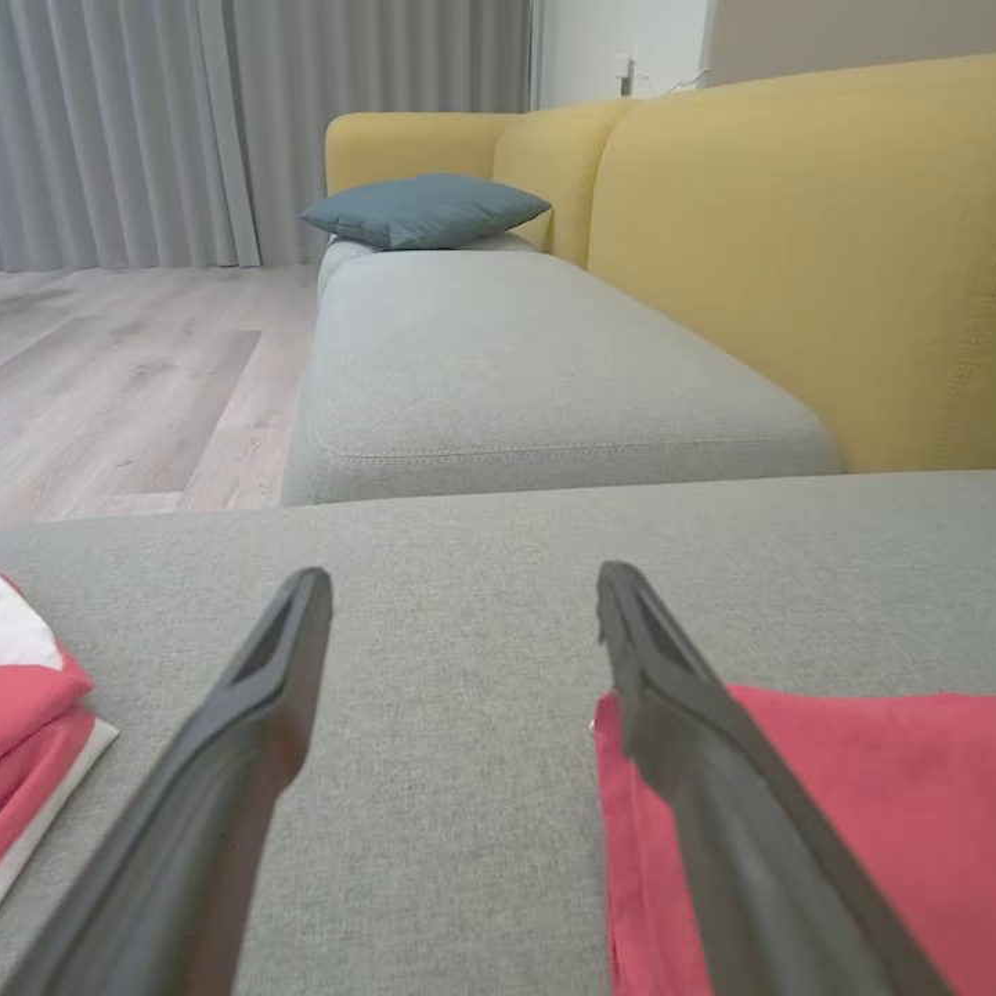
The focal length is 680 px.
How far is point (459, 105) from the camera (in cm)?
329.9
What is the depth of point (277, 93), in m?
3.173
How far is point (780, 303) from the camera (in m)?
0.828
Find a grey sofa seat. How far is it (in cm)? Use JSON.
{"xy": [987, 578], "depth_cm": 35.0}
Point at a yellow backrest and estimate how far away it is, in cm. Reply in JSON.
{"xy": [955, 237], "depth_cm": 58.4}
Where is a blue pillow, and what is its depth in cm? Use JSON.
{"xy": [439, 209], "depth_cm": 160.9}
